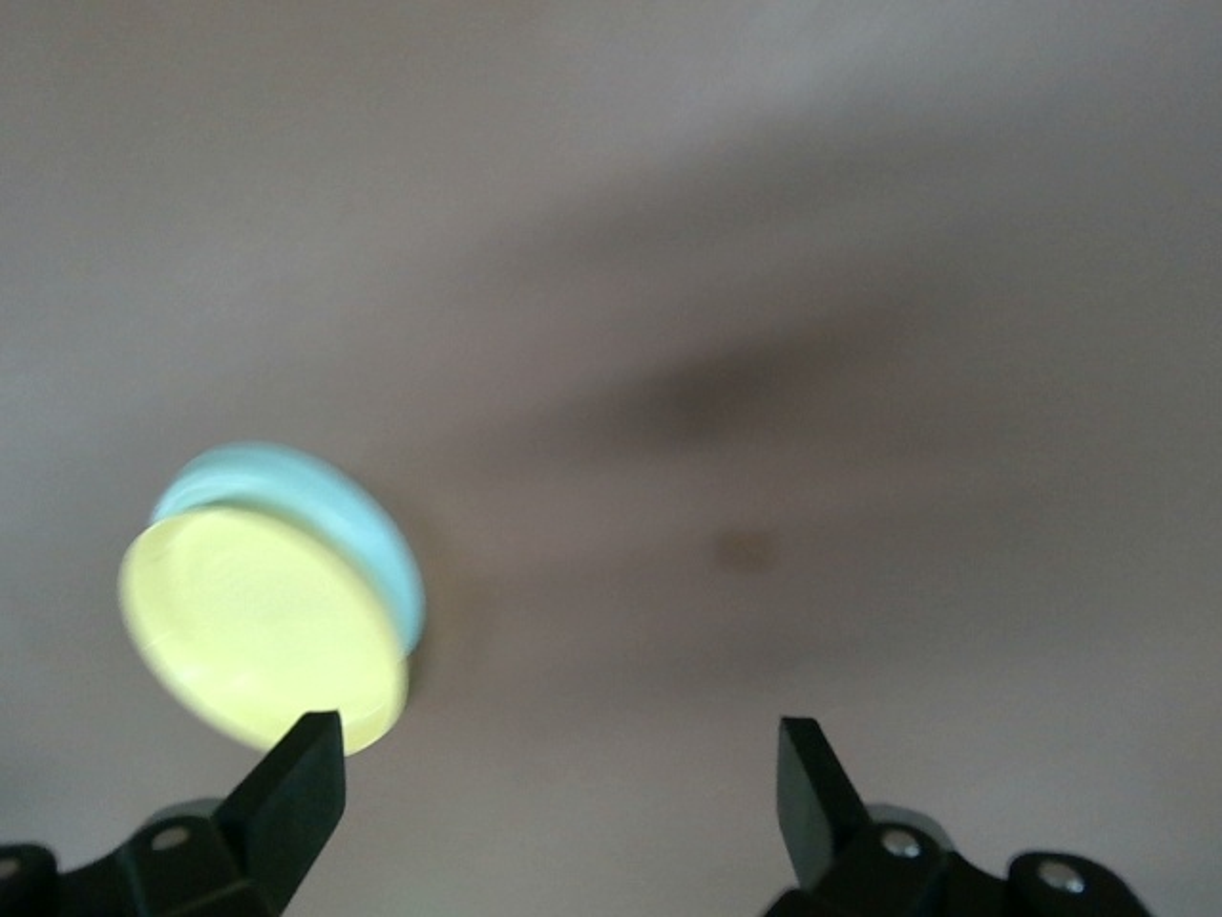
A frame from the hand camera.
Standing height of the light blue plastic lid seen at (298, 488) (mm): 15
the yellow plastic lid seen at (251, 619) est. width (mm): 180
